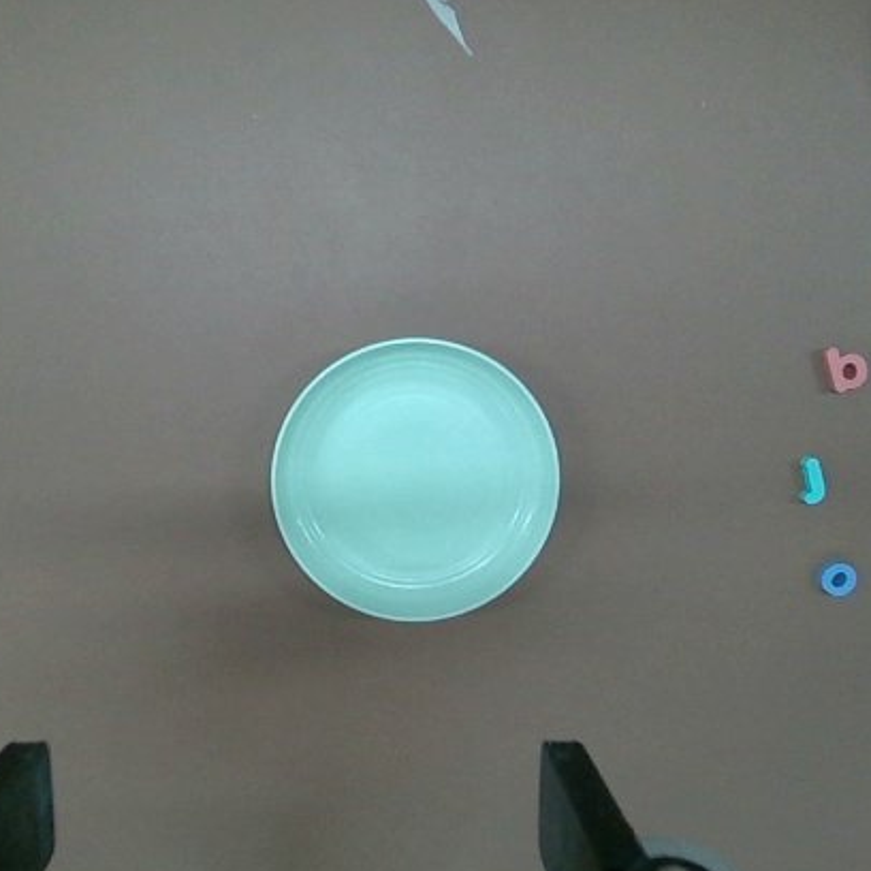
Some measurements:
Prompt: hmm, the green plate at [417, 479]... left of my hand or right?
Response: Right

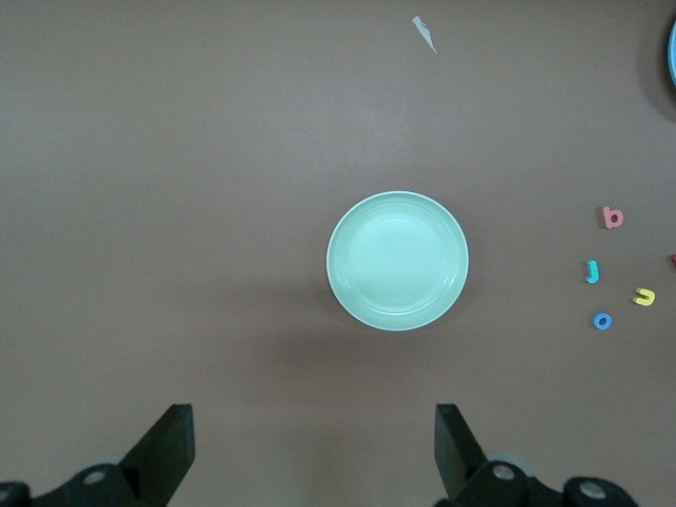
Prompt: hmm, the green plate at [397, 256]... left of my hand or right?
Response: Right

